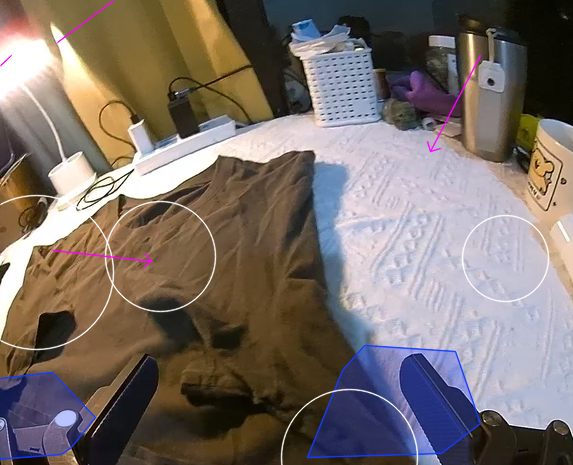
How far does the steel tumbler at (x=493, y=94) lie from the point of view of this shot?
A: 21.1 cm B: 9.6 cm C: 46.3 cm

A: 21.1 cm

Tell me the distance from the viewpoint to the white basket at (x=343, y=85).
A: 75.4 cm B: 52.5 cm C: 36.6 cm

C: 36.6 cm

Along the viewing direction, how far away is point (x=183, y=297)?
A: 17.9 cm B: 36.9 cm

A: 17.9 cm

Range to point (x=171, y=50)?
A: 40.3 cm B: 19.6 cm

A: 40.3 cm

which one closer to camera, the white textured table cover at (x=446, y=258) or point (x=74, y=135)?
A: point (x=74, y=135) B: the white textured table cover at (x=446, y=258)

B: the white textured table cover at (x=446, y=258)

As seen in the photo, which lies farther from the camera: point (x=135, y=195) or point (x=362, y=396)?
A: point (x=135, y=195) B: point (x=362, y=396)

A: point (x=135, y=195)

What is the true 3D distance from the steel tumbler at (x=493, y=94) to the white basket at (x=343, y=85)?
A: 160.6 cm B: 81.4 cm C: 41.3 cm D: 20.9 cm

D: 20.9 cm

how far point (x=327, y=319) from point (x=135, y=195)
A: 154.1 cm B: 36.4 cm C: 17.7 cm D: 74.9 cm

B: 36.4 cm

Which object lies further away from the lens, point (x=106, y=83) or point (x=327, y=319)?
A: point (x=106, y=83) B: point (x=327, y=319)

A: point (x=106, y=83)

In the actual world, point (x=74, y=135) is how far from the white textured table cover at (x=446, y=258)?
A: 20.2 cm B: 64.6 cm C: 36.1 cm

B: 64.6 cm

